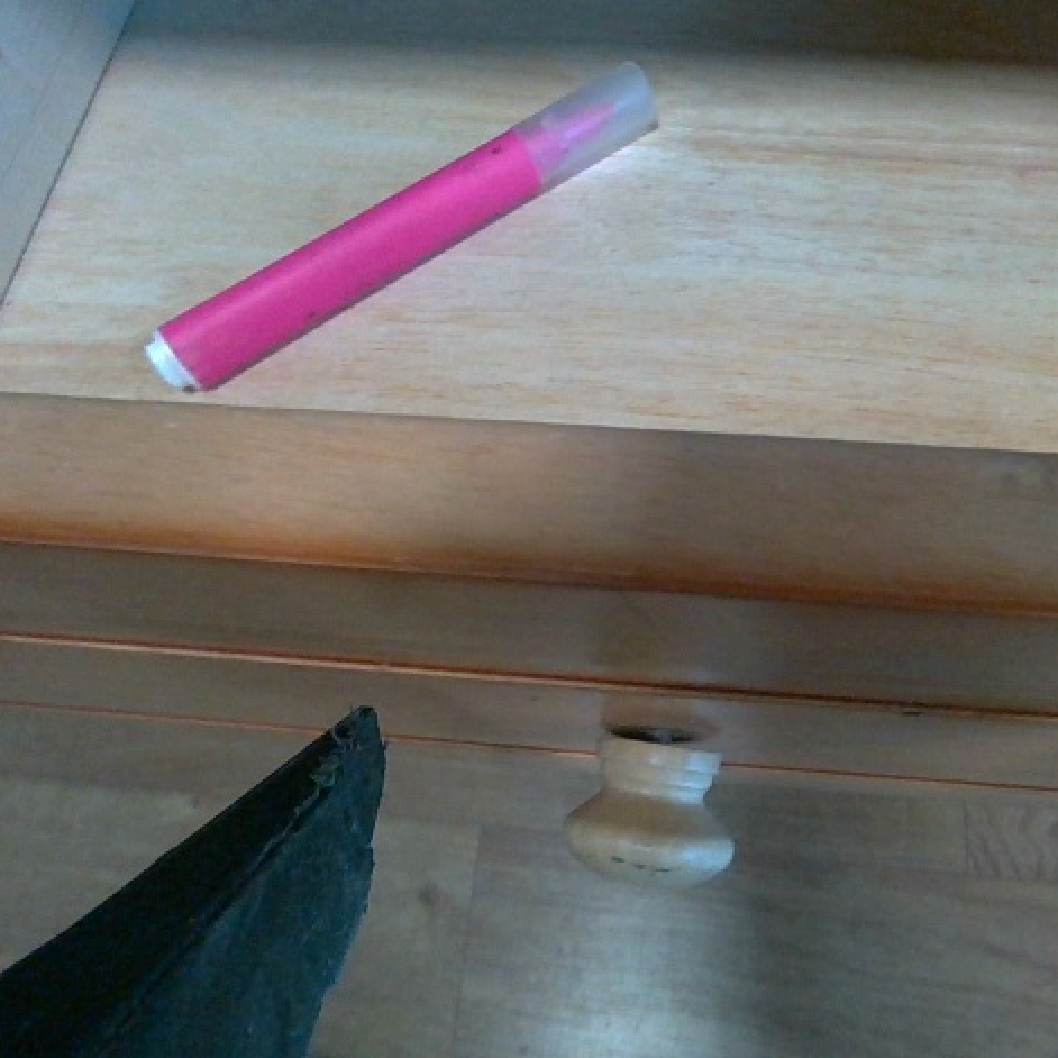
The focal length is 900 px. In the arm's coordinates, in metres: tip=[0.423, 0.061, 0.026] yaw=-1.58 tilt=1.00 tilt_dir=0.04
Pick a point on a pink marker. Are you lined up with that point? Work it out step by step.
Pink marker: at (311, 284)
Spot straight below the gripper: (727, 925)
Gap right in the picture ≈ -0.087 m
Gap up in the picture ≈ 0.108 m
Picture right, in the arm's axes = (cos(yaw), sin(yaw)) = (cos(-1.58), sin(-1.58)) = (-0.009, -1.000)
Picture up, in the arm's axes = (-sin(yaw), cos(yaw)) = (1.000, -0.009)
Move = gap right · picture right + gap up · picture up = -0.087 · (-0.009, -1.000) + 0.108 · (1.000, -0.009) = (0.109, 0.086) m
New position = tip + move = (0.423, 0.061) + (0.109, 0.086) = (0.532, 0.147) m
Distance to move = √(0.109² + 0.086²) = 0.139 m
Lined up (within 0.02 m)? 0.139 ≥ 0.02, so no
